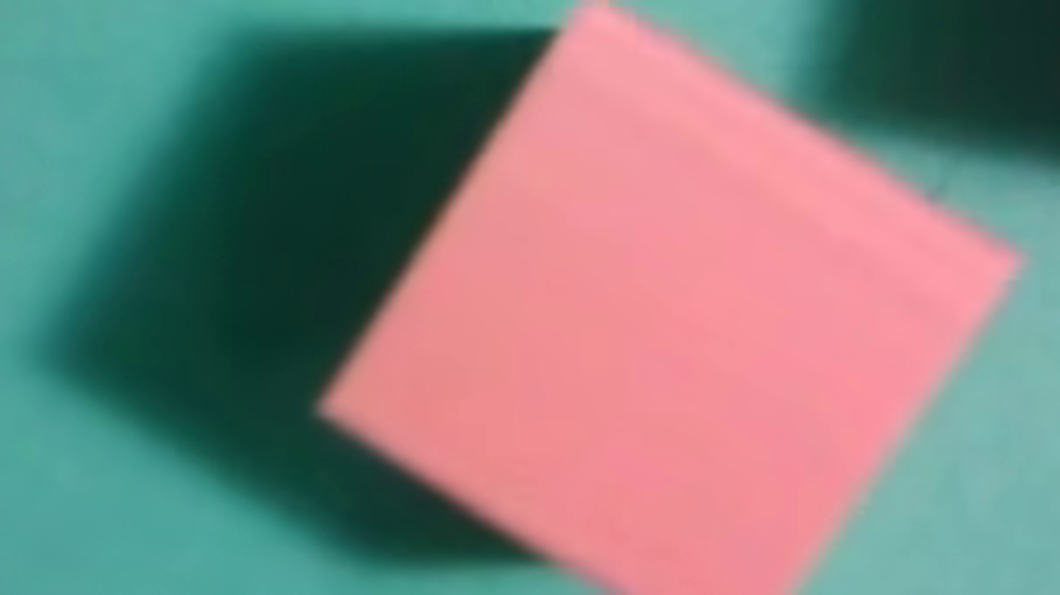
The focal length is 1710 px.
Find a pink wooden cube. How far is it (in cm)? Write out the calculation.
Position in the image: (676, 316)
Edges: (457, 198), (877, 469)
Apparent span = √((877 − 457)² + (469 − 198)²) = 500 px
True span ≈ 3.0 cm
Distance = focal length × true span / apparent span = 1710 × 3.0 / 500 = 10.3 cm
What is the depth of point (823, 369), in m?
0.101
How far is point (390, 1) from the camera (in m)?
0.130
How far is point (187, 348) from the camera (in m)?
0.133
